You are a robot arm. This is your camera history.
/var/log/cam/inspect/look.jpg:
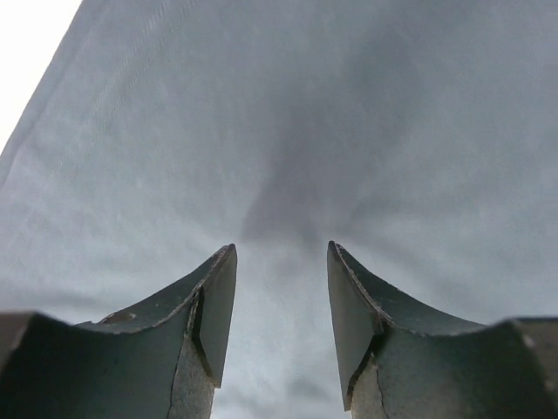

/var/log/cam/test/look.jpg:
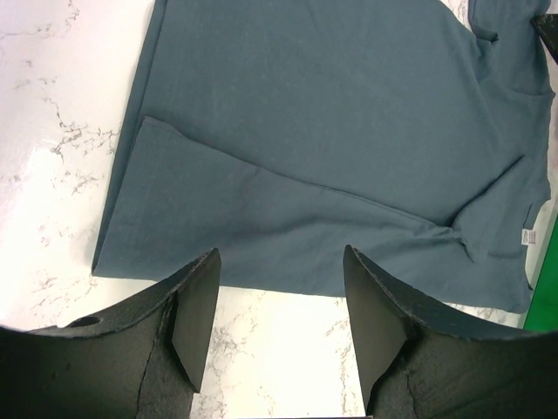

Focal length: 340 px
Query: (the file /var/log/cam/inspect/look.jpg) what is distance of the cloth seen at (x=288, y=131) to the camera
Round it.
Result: About 14 cm
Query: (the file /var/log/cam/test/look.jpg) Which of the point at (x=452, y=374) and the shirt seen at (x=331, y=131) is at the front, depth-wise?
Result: The point at (x=452, y=374)
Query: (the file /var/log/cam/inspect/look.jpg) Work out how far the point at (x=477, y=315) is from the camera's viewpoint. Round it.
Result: About 18 cm
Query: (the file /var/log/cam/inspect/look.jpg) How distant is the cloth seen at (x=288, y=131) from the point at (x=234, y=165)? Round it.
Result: About 3 cm
